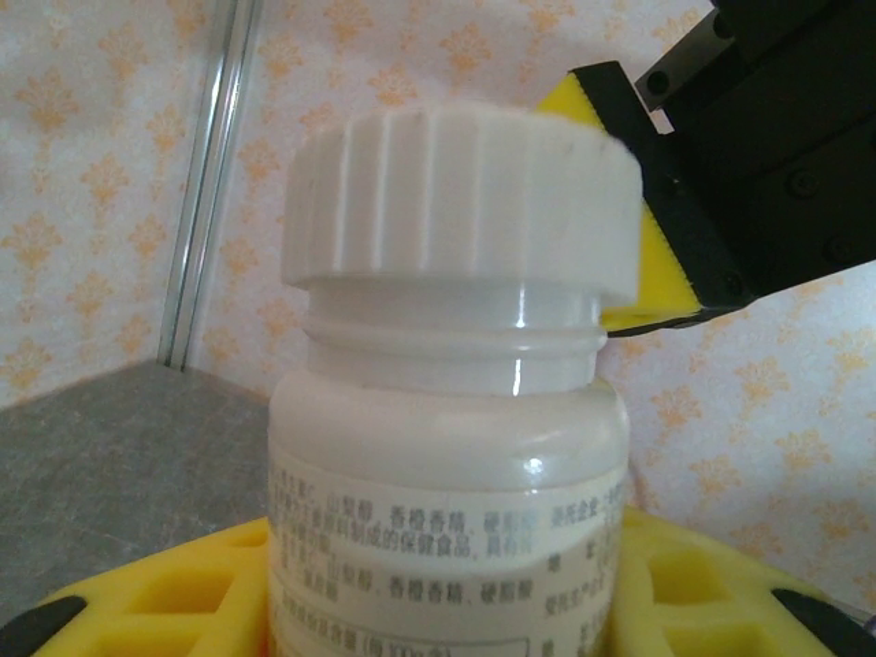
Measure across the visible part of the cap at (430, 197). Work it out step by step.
True span: about 4.2 cm
Opposite edges: (287, 190), (641, 209)
Apparent span = sqrt((641 - 287)^2 + (209 - 190)^2) = 355 px
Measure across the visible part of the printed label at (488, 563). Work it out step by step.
True span: about 4.0 cm
Opposite edges: (270, 555), (614, 568)
Apparent span = sqrt((614 - 270)^2 + (568 - 555)^2) = 344 px
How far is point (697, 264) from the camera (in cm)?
11.4
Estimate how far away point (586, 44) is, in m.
0.56
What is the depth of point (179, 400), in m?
0.62
